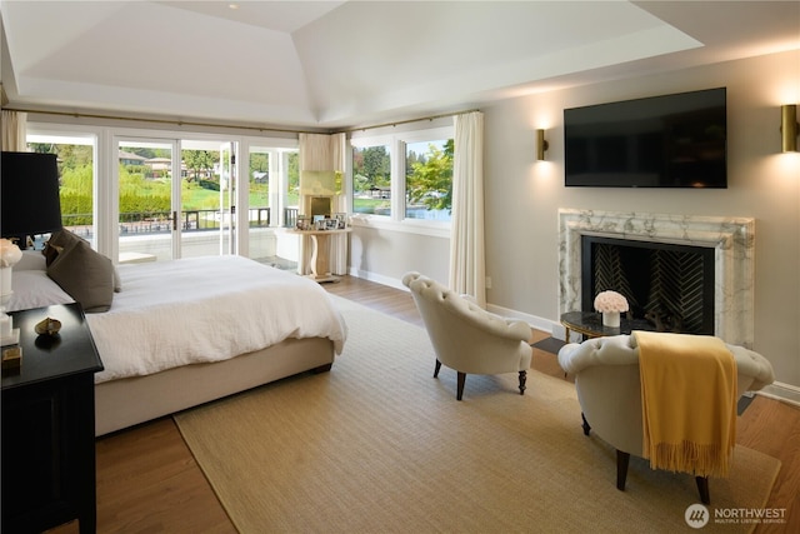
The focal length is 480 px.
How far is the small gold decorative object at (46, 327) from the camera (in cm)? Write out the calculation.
Edge pixels: (35, 326), (61, 326)
Physical size ≈ 11.2 cm
Size in the image = 61 - 35 = 26 px
Depth = focal length · physical size / size in the image = 480 · 11.2 / 26 = 206.8 cm
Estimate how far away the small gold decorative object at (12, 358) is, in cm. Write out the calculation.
Edge pixels: (10, 345), (10, 371)
Physical size ≈ 9.2 cm
Size in the image = 371 - 345 = 26 px
Depth = focal length · physical size / size in the image = 480 · 9.2 / 26 = 169.8 cm
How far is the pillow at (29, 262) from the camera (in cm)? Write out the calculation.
Edge pixels: (13, 267), (46, 267)
Physical size ≈ 22.2 cm
Size in the image = 46 - 13 = 33 px
Depth = focal length · physical size / size in the image = 480 · 22.2 / 33 = 322.9 cm
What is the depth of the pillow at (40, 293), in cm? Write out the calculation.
Edge pixels: (7, 309), (74, 301)
Physical size ≈ 37.9 cm
Size in the image = √((74 - 7)² + (309 - 301)²) = 67 px
Depth = focal length · physical size / size in the image = 480 · 37.9 / 67 = 271.5 cm
